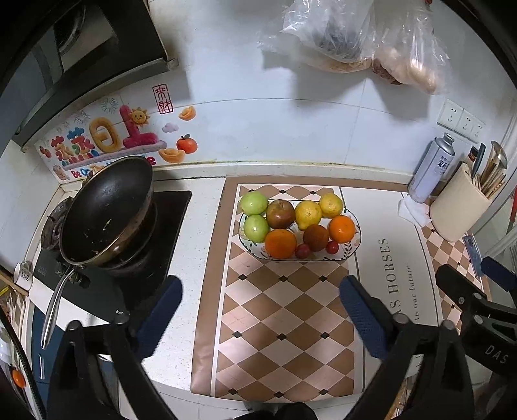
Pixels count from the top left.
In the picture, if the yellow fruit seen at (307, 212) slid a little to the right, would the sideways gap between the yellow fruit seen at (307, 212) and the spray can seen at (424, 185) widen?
No
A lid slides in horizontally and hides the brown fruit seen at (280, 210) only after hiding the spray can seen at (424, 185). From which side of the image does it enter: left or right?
Right
